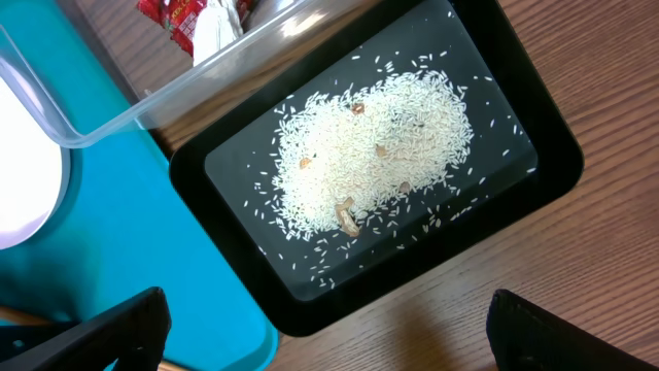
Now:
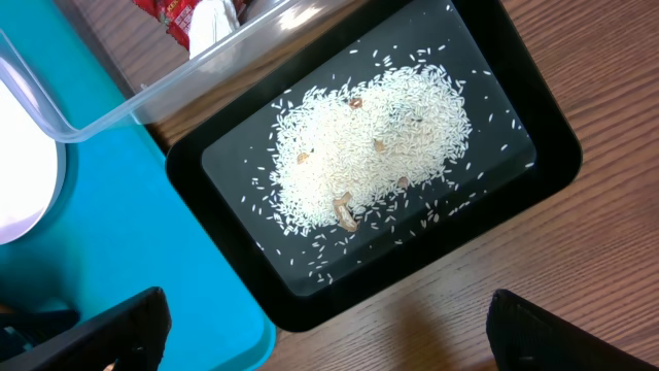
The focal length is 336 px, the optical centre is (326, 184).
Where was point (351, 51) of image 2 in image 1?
[353, 56]
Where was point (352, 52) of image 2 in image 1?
[354, 57]
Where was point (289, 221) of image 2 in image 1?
[292, 225]
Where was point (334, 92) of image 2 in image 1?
[336, 97]
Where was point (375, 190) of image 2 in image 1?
[377, 195]
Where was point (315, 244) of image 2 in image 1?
[317, 249]
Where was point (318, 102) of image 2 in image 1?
[321, 107]
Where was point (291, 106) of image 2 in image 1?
[294, 111]
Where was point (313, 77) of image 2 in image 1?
[315, 83]
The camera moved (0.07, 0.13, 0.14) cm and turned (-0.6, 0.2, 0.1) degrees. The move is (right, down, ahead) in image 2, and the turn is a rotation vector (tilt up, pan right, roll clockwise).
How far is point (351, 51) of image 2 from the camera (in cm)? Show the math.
Match in image 1: (353, 56)
Lens distortion: small
With the camera's turn undone = (353, 56) rotated by (0.6, -0.2, -0.1) degrees = (352, 52)
Disparity in x = 352 - 351 = 1 px, too small to triangulate
Depth ≈ 27.3 cm
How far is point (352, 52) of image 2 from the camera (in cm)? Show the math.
Match in image 1: (354, 57)
Lens distortion: small
With the camera's turn undone = (354, 57) rotated by (0.6, -0.2, -0.1) degrees = (353, 53)
Disparity in x = 353 - 352 = 1 px, too small to triangulate
Depth ≈ 27.3 cm
